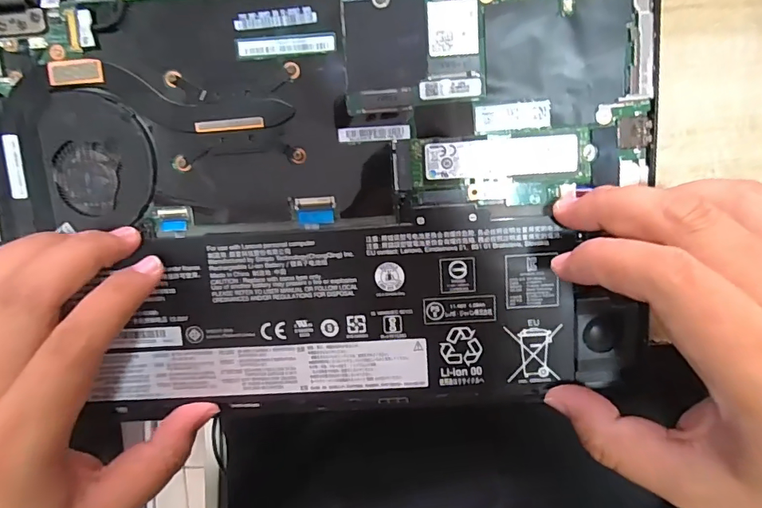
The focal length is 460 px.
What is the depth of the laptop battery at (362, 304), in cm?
21.8
